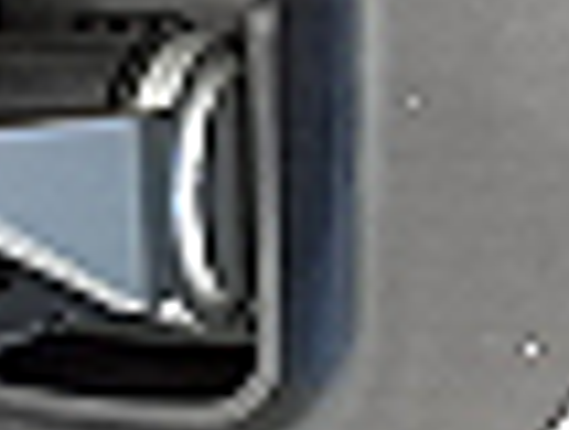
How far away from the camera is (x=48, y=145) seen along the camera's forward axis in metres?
0.31

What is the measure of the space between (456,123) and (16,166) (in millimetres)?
181

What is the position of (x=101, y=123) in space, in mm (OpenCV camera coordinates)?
(-61, -31, 327)

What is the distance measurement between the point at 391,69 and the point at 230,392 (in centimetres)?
15.3

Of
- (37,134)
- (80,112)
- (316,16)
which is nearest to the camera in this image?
(37,134)

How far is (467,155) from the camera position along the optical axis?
1.293 feet

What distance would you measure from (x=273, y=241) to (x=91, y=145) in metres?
0.10

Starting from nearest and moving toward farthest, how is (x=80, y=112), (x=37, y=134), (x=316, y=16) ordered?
(x=37, y=134), (x=80, y=112), (x=316, y=16)

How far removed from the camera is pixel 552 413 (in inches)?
15.37

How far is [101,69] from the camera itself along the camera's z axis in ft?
1.21

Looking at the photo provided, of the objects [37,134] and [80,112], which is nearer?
[37,134]

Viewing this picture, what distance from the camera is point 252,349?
0.46 metres

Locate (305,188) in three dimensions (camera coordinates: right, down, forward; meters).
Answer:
(0.009, -0.011, 0.401)

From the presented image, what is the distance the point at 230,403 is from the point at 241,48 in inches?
5.82

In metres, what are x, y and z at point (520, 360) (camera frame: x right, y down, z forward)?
(0.096, 0.059, 0.392)

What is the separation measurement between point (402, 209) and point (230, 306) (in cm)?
8.1

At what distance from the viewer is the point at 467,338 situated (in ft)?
1.31

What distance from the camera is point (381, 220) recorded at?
1.334ft

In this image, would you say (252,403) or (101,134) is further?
(252,403)

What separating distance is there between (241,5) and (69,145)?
0.17 metres

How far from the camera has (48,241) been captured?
1.034 ft

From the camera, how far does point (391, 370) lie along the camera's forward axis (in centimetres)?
41.0
